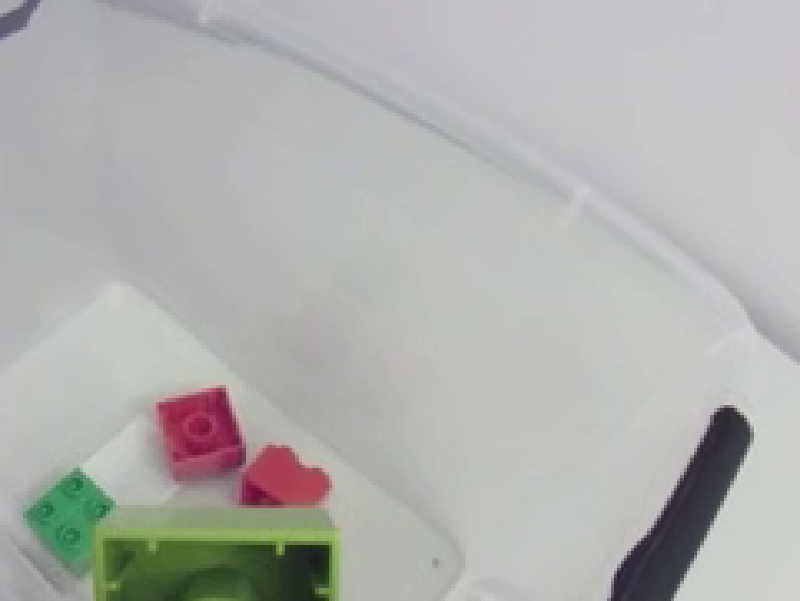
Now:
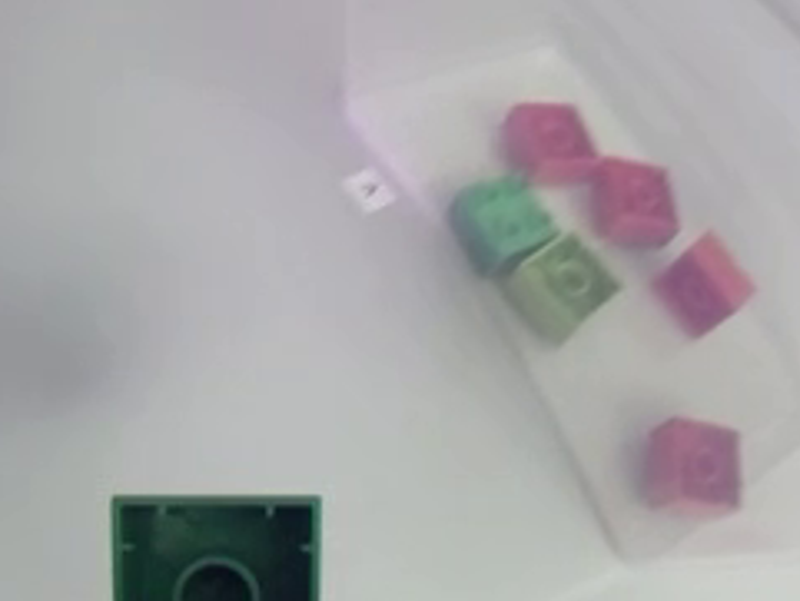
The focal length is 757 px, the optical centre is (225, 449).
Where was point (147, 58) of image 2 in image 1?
out of view
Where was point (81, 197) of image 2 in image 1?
out of view
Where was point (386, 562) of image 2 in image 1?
out of view
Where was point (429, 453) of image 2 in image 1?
out of view
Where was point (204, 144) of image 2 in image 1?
out of view
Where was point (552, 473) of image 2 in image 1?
out of view
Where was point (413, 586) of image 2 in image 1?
out of view
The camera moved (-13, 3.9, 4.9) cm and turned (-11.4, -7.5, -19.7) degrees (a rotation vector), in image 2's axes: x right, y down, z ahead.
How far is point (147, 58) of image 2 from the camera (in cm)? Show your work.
In image 1: out of view, so can't triangulate
Depth by eye ≈ 30.6 cm
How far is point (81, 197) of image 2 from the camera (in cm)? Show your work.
In image 1: out of view, so can't triangulate
Depth by eye ≈ 28.5 cm
